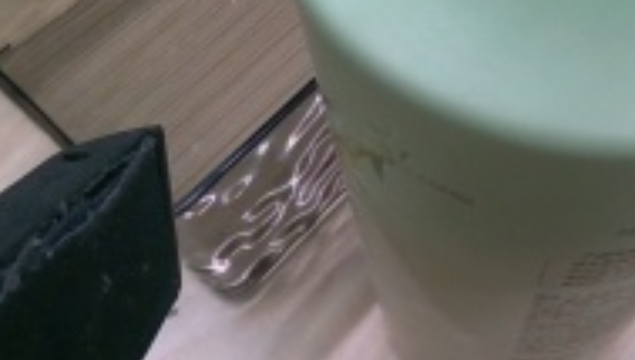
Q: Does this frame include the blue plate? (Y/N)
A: N
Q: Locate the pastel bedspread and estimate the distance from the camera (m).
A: I can't tell, because I don't see any pastel bedspread.
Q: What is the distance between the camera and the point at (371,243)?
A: Estimated at 0.145 meters.
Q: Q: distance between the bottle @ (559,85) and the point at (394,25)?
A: I get 0.019 meters.
